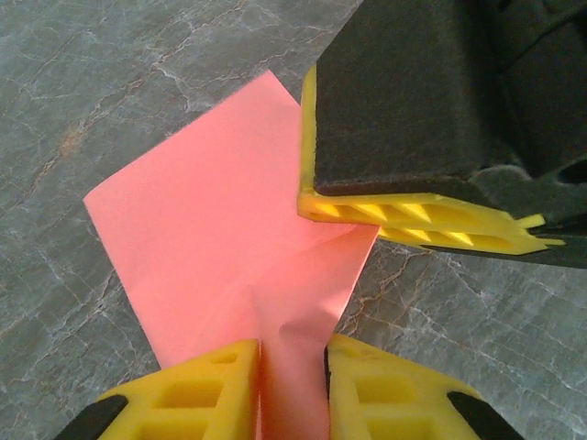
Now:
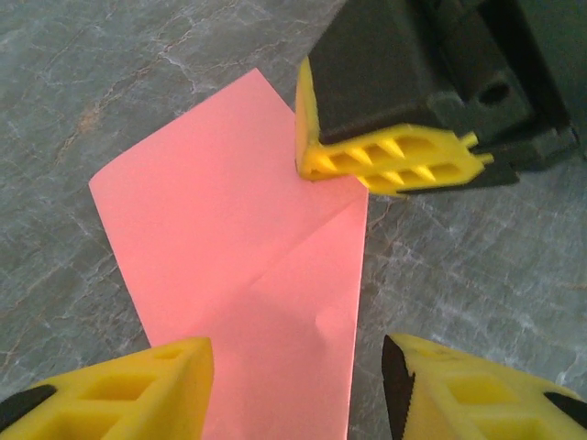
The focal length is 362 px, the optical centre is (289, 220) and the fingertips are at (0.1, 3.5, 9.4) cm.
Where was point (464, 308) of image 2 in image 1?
[496, 401]
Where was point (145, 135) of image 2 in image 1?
[129, 160]
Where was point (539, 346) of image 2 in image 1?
out of view
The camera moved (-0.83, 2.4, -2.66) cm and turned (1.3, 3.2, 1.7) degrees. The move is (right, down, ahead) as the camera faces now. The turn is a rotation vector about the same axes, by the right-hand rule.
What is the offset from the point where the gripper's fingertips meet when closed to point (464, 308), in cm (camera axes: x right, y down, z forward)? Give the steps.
Same point in image 1: (496, 401)
Lens distortion: small
Corrected for the turn = (496, 401) rotated by (-1.3, -3.2, -1.7) degrees = (477, 400)
Parallax in y = 400 - 308 = 92 px
Pixels from centre = 400 - 220 = 180 px
Depth = (focal length × move down - pixels from centre × move ahead) / parallax = (362 × 2.4 - 180 × (-2.66)) / 92 = (868.8 - (-478.8)) / 92 = 1347.6 / 92 = 14.6 cm
Right of the camera = (x - centre x) × depth / focal length = (464 - 289) × 14.6 / 362 = 7.1 cm
Down from the camera = (y - centre y) × depth / focal length = (308 - 220) × 14.6 / 362 = 3.5 cm
From the fingertips = (right, down, depth) - fingertips = (7.1, 3.5, 14.6) - (0.1, 3.5, 9.4) = (7.0, 0.0, 5.2) cm
Between the fingers? no
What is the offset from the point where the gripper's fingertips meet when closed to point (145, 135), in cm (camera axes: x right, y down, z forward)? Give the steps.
Same point in image 1: (129, 160)
Lens distortion: small
Corrected for the turn = (129, 160) rotated by (-1.3, -3.2, -1.7) degrees = (103, 172)
Parallax in x = 103 - 145 = -42 px
Pixels from centre = 103 - 289 = -186 px
Depth = (focal length × move right - pixels from centre × move ahead) / parallax = (362 × (-0.83) - (-186) × (-2.66)) / (-42) = (-300.46 - 494.76) / (-42) = -795.22 / (-42) = 18.9 cm
Right of the camera = (x - centre x) × depth / focal length = (145 - 289) × 18.9 / 362 = -7.5 cm
Down from the camera = (y - centre y) × depth / focal length = (135 - 220) × 18.9 / 362 = -4.4 cm
From the fingertips = (right, down, depth) - fingertips = (-7.5, -4.4, 18.9) - (0.1, 3.5, 9.4) = (-7.6, -7.9, 9.5) cm
Between the fingers? no
